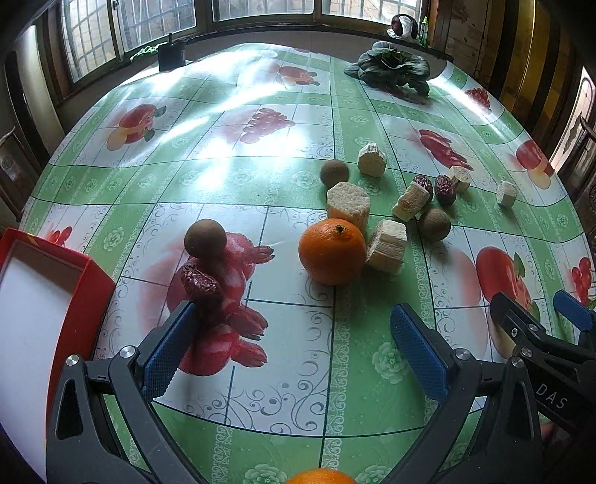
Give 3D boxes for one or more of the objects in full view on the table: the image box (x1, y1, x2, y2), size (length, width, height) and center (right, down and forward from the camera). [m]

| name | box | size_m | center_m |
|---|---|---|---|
| orange fruit | [298, 219, 367, 286] | [0.033, 0.022, 0.033] | [0.016, 0.009, 0.115] |
| white chunky cube | [366, 220, 407, 273] | [0.024, 0.019, 0.027] | [0.047, 0.006, 0.121] |
| brown round ball | [184, 219, 227, 258] | [0.024, 0.017, 0.022] | [-0.053, 0.001, 0.127] |

